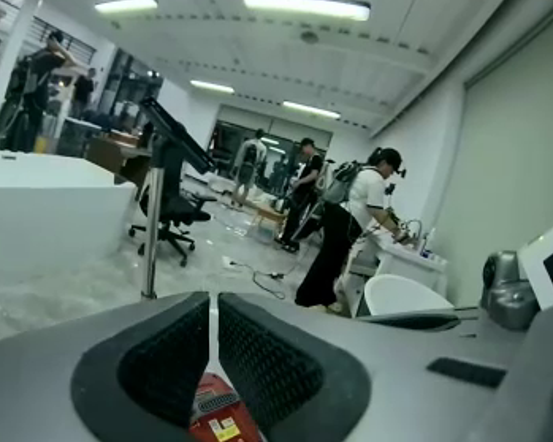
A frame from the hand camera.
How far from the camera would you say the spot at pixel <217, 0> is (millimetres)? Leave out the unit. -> 2113
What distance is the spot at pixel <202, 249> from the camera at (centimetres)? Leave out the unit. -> 239.6
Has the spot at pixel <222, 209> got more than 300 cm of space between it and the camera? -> Yes.
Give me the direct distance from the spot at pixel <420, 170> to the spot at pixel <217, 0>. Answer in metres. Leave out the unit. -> 3.159
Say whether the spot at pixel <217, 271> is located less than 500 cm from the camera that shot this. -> Yes.
